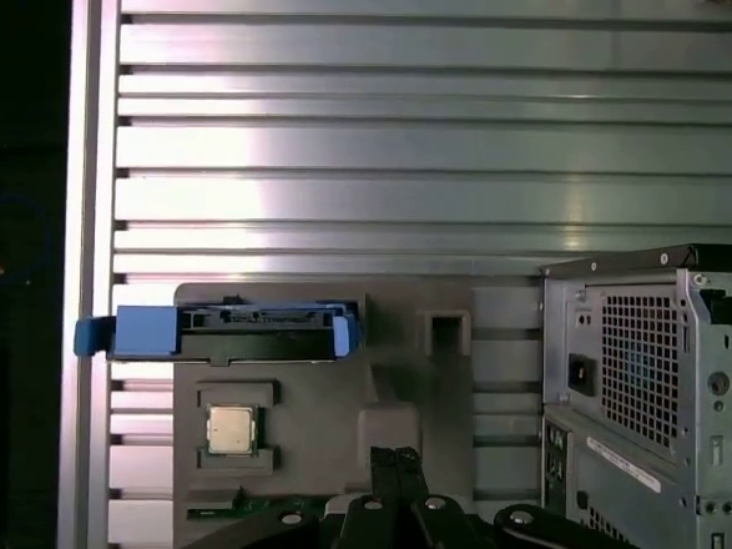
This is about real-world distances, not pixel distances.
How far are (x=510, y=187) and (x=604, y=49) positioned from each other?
13.1cm

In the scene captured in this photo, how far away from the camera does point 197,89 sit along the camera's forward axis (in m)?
0.373

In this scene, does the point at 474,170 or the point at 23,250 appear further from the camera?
the point at 23,250

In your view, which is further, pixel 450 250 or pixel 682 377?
pixel 450 250

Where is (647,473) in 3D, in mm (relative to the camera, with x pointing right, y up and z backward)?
(131, -93, -227)

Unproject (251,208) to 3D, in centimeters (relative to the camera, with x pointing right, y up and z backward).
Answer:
(-8.6, 4.9, -37.0)

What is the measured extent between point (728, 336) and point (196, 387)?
12.26 inches

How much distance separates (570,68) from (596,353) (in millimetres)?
220

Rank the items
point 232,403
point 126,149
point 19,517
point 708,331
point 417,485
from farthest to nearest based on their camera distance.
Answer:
point 19,517
point 126,149
point 232,403
point 708,331
point 417,485

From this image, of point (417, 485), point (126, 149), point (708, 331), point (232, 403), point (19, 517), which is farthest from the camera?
point (19, 517)

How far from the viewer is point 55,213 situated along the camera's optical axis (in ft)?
3.806

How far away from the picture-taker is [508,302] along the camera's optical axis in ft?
1.210

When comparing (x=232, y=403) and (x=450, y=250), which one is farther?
(x=450, y=250)

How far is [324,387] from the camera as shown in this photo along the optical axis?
0.357 meters

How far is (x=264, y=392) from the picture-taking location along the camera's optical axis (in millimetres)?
346

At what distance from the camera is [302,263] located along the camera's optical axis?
0.369 metres

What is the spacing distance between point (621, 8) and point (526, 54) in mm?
83

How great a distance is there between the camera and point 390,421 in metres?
0.221

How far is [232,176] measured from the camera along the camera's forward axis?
1.217 ft

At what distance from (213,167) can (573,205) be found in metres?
0.273

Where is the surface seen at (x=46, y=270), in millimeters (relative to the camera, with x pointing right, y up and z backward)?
(-755, 10, -1154)

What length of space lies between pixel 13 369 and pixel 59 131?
575 millimetres

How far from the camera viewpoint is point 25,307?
1.150 m
